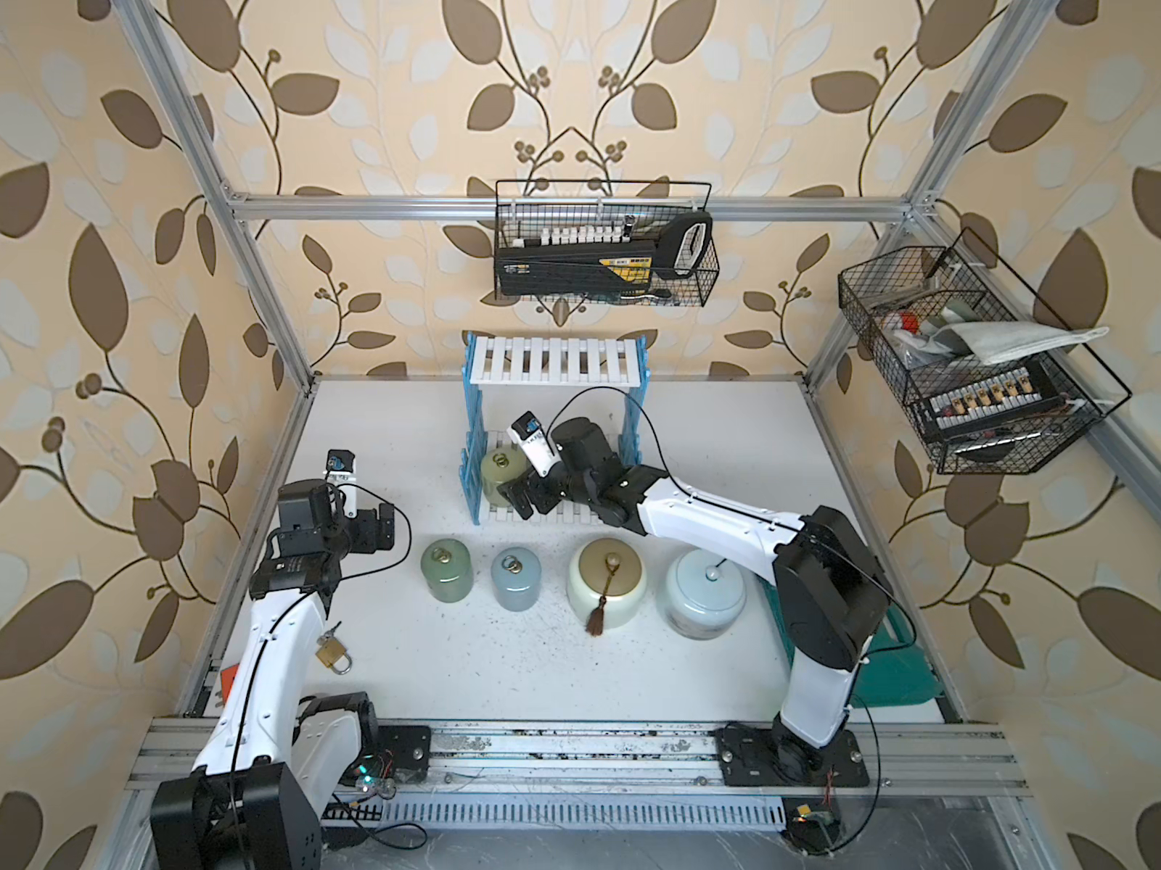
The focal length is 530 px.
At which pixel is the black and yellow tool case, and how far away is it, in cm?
(680, 251), 88.4 cm
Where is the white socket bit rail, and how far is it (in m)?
(550, 237), 0.845 m
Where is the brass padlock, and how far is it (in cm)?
(334, 648), 85.1 cm
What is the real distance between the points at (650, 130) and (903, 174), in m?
0.44
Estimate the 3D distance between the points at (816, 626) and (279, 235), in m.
1.04
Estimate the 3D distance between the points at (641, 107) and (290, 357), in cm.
87.2
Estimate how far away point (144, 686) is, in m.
0.77
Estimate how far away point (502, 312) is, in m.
1.14
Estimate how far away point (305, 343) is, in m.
1.20
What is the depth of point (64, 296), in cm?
63.9
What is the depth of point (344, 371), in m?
1.26
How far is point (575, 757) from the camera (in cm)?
76.7
